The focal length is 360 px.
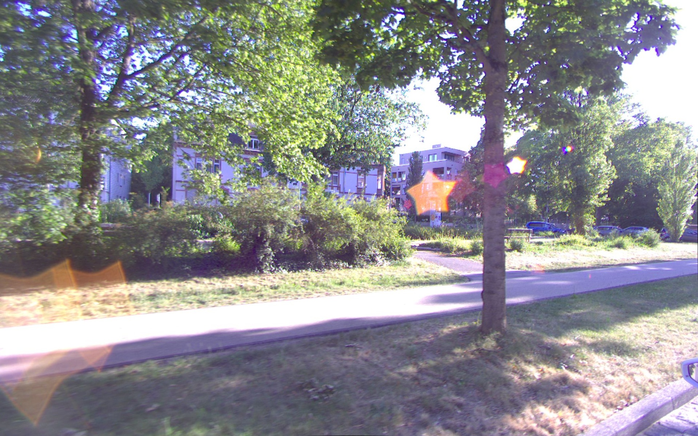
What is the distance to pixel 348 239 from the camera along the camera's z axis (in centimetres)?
1015

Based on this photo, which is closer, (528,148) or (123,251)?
(123,251)

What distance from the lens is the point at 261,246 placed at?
844 centimetres

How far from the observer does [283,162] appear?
1120 centimetres

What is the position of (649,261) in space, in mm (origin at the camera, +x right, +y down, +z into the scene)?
(10345, 1375, 12453)

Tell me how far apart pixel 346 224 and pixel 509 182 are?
53477mm

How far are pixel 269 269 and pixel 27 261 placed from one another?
4.23m

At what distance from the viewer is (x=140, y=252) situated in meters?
7.35

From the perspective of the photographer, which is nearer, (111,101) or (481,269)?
(481,269)

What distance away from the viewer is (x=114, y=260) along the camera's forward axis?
23.0 feet

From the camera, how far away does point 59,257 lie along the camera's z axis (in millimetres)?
6676

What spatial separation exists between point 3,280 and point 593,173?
36171 mm

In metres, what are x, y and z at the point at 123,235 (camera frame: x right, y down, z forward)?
(-4.20, 0.27, 6.60)

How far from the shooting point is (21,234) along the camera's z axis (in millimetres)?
6581

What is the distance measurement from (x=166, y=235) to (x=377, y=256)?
545 cm

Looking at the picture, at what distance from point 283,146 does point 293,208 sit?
9.92ft

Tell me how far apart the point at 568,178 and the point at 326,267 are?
1261 inches

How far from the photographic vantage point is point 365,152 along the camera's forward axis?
34.6 metres

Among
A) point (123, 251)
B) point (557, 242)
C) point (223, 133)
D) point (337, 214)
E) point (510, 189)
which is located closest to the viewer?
point (123, 251)

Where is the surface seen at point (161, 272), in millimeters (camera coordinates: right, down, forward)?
(-3544, 924, 6670)

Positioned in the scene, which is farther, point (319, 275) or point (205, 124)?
point (205, 124)

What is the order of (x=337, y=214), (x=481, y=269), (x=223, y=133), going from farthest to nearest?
(x=223, y=133) → (x=337, y=214) → (x=481, y=269)

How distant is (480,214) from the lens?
414 cm
